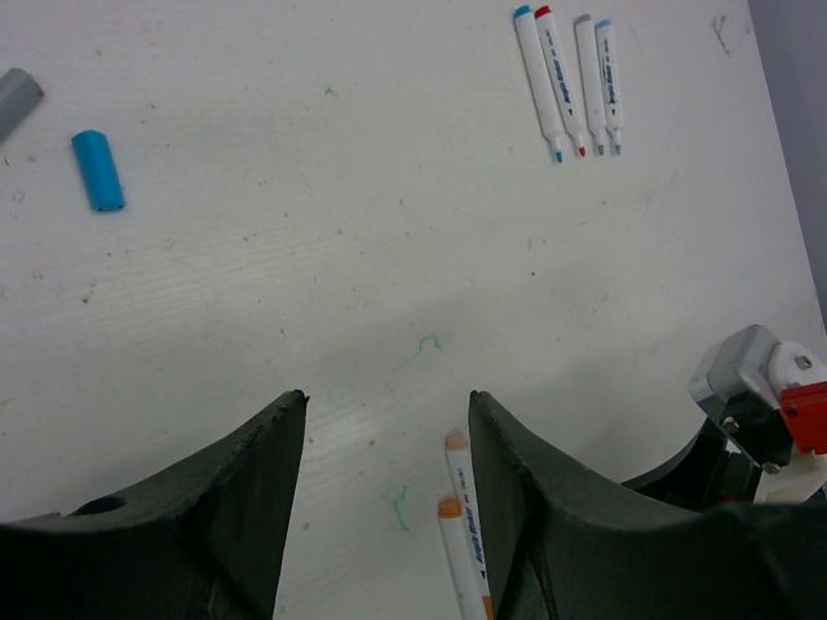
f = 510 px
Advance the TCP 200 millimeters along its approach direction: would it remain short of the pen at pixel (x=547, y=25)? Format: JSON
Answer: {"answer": true}
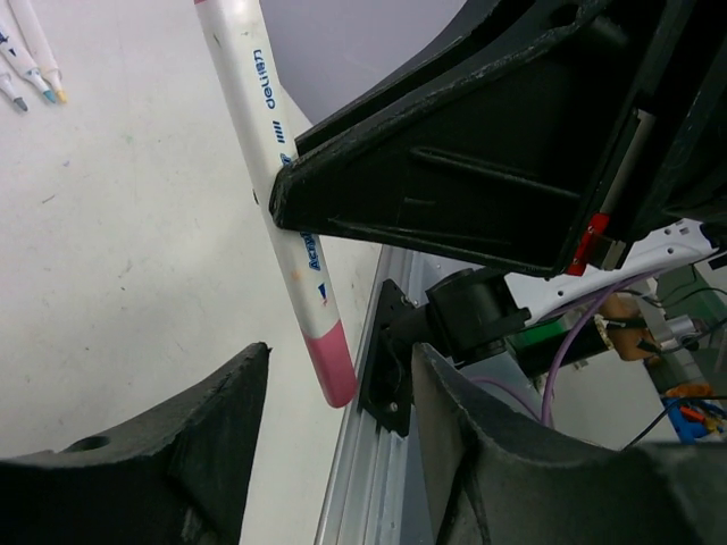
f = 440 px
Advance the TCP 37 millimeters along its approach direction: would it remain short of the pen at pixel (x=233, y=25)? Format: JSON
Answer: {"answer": false}
